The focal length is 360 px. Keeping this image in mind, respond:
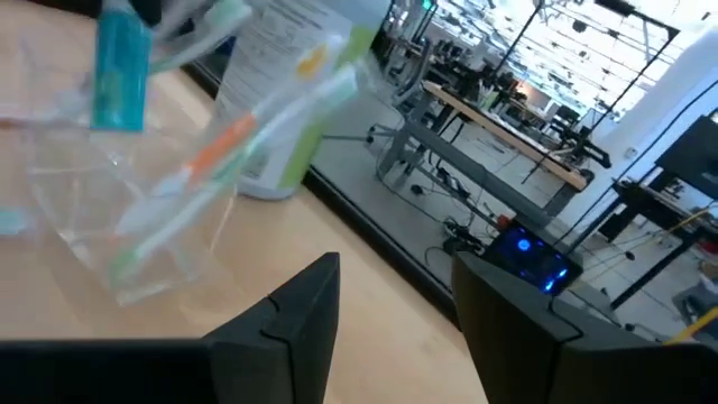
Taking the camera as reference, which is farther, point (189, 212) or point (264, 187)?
point (264, 187)

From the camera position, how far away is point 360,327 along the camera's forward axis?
28.7 cm

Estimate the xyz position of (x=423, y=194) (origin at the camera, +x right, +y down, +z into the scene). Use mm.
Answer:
(530, -91, 3078)

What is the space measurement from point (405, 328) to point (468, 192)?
2.56 meters

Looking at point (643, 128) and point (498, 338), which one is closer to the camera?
point (498, 338)

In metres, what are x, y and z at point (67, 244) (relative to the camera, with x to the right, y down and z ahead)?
(-0.181, 0.024, 0.222)

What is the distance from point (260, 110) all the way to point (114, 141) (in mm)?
196

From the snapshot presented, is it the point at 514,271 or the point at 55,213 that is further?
the point at 514,271

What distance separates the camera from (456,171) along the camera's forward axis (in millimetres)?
2810

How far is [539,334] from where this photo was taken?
63 mm

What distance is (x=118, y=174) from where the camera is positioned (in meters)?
0.29

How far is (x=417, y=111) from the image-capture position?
2.95 meters

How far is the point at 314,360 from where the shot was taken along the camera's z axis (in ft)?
0.24

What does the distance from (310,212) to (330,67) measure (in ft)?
0.67

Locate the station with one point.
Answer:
(134, 213)

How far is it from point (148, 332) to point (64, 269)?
0.06 meters

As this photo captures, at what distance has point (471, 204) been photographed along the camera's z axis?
103.89 inches

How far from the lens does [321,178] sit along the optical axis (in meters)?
0.42
